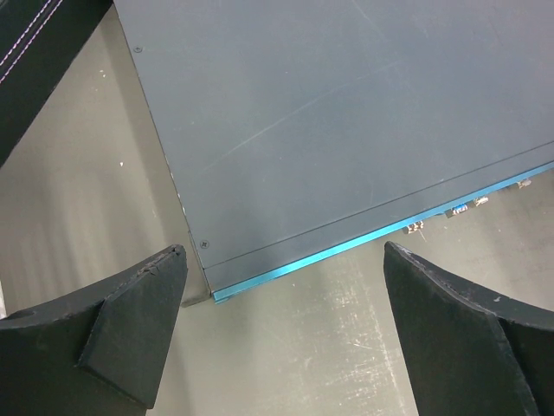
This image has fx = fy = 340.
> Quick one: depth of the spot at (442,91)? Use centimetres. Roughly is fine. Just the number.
29
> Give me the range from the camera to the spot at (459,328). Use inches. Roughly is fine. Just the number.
3
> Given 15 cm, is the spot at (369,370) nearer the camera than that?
No.
